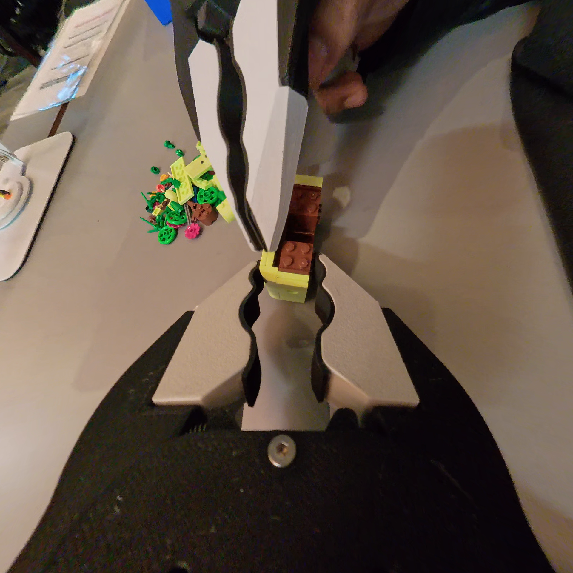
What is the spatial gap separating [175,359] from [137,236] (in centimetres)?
20.7

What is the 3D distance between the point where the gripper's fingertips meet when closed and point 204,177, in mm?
133

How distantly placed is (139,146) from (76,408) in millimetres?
275

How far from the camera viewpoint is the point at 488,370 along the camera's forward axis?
11.7 centimetres

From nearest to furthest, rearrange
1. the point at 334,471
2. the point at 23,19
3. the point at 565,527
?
the point at 334,471 → the point at 565,527 → the point at 23,19

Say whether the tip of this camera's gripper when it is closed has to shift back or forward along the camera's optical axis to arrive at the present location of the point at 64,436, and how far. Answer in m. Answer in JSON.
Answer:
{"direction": "forward", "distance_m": 0.037}

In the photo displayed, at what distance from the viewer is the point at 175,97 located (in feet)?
0.937

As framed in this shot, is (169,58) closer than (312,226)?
No

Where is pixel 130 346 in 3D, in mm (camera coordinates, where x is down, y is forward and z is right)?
(49, 196, -127)

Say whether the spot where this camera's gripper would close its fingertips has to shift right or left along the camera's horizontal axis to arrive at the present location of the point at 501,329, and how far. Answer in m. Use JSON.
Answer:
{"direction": "right", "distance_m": 0.108}

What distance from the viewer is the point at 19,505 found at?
0.184 metres

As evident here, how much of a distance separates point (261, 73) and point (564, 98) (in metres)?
0.159

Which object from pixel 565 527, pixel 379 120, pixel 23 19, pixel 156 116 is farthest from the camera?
pixel 23 19

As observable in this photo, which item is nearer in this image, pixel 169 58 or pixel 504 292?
pixel 504 292

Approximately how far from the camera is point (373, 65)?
19.8 cm

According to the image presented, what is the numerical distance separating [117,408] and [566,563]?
0.562 feet

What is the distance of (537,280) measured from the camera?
0.399ft

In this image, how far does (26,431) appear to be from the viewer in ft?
0.670

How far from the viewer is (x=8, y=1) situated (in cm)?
151.5

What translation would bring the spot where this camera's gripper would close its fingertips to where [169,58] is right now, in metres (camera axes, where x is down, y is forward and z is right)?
(-0.288, 0.166, -0.155)

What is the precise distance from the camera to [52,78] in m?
0.439

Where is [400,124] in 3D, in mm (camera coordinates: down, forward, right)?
(-117, 175, 83)

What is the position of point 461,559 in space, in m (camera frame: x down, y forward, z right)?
(0.043, 0.038, 0.027)

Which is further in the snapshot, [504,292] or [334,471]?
[504,292]

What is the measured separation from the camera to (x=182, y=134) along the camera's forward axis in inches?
10.19

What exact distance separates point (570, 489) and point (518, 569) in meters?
0.107

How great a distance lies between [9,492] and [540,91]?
458 millimetres
